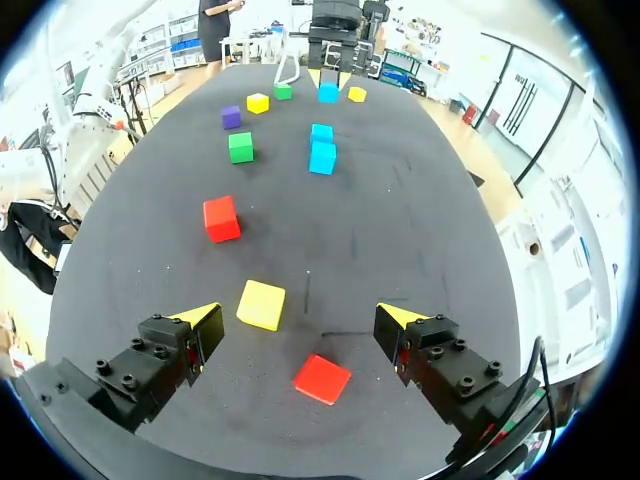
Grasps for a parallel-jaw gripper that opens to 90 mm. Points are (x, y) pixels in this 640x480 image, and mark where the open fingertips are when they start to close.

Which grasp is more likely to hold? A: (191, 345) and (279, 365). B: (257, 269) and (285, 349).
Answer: B

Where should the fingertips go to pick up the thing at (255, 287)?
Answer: [[233, 301], [295, 318]]

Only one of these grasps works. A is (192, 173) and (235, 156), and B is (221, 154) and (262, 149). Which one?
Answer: B

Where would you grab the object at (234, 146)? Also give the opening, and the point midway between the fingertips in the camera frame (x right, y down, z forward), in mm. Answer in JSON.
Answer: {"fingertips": [[223, 156], [260, 151]], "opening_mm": 51, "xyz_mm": [-88, -108, 263]}

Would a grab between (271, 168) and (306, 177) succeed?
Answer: No

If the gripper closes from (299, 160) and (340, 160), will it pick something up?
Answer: Yes

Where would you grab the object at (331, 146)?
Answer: [[302, 160], [339, 165]]

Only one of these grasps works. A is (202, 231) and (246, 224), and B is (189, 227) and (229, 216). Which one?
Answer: A

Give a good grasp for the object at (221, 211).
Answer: [[200, 231], [248, 219]]

